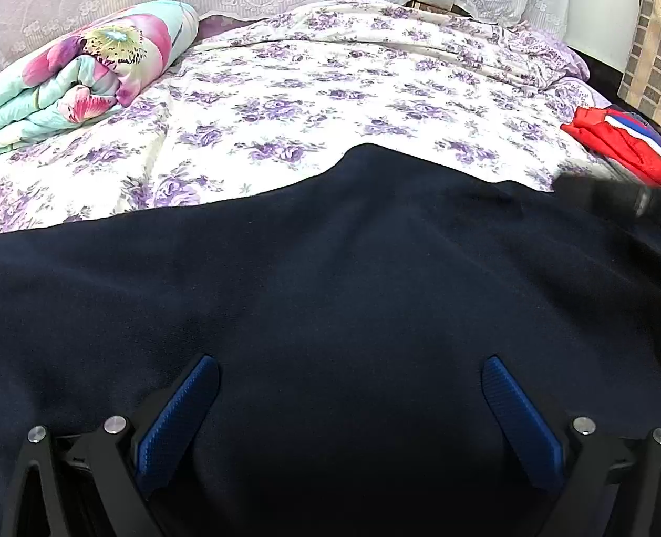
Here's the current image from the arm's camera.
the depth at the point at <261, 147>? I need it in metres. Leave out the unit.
0.230

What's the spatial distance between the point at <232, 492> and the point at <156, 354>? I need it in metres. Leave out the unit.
0.052

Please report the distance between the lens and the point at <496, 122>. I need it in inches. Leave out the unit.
13.1

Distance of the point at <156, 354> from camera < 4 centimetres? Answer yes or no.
No

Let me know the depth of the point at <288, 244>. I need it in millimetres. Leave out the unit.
140

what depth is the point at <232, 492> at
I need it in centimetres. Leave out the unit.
7.9

